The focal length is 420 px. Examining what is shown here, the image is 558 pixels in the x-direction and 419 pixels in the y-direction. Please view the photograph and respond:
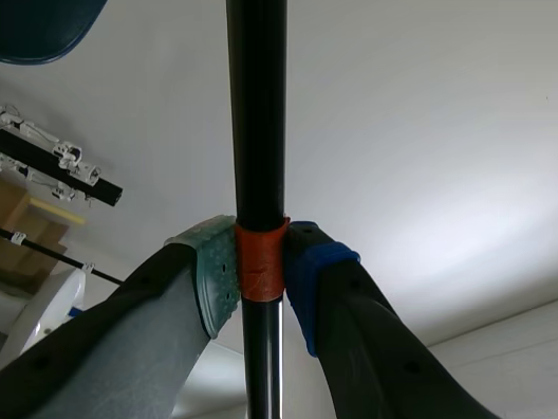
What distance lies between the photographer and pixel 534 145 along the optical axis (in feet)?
3.95

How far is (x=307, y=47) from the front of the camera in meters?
1.18

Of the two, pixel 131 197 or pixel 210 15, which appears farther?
pixel 131 197

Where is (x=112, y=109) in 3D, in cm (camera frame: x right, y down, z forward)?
(-62.7, -37.7, 160.1)

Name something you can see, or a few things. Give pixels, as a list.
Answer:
- orange band (258, 261)

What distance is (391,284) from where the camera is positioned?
6.396 feet

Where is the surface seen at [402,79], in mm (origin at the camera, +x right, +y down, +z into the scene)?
(353, -371, 1174)

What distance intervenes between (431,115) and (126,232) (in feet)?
5.59

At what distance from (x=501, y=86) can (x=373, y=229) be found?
754 millimetres

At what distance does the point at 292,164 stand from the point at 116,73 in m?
0.68

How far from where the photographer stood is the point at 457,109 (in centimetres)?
119.3

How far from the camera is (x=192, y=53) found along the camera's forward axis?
131.6 centimetres

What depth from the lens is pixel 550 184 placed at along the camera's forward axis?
1.29 metres

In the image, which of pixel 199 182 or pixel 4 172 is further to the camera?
pixel 4 172

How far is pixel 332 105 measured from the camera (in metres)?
1.30

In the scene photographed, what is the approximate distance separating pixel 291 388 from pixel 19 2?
2605 millimetres

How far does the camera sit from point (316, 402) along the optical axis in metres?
2.65

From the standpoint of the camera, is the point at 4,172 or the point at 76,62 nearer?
the point at 76,62
